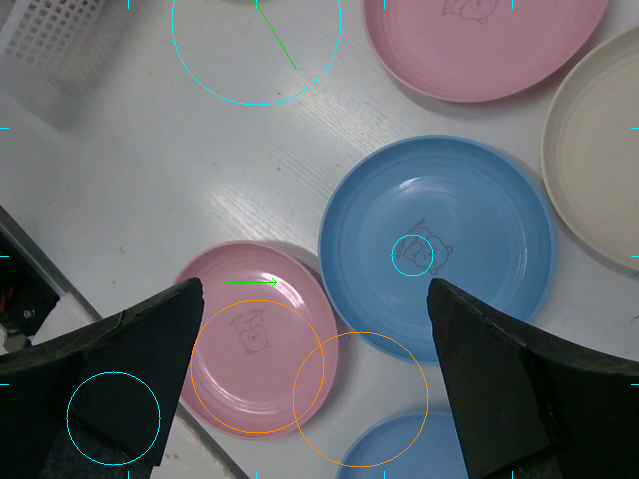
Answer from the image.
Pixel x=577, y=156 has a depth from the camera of 32.4 centimeters.
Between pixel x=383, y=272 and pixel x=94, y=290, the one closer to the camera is pixel x=383, y=272.
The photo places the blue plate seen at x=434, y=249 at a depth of 35.8 centimeters.
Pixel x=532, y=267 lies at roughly 32.4 centimeters from the camera.
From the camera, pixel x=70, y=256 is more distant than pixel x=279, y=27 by 8.5 centimeters.
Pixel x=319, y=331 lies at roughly 38.7 centimeters from the camera.
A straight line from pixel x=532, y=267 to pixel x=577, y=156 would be 10.0 centimeters long.
